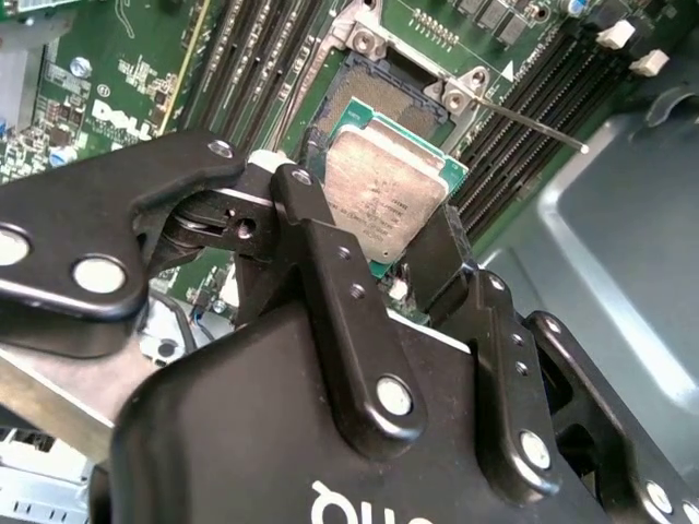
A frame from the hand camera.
Relative to the camera, the surface at (x=564, y=311) is deeper than the surface at (x=446, y=162) by 3.3 cm.
Along the camera's viewing axis, the surface at (x=516, y=491) is 6.8 cm out.
Subtracting the depth of the surface at (x=109, y=438) from that of the surface at (x=80, y=127) gives 14.2 cm.
The surface at (x=509, y=68) lies at roughly 18.7 cm from the camera.
Along the camera's viewing axis, the surface at (x=569, y=207) is 20.7 cm out.
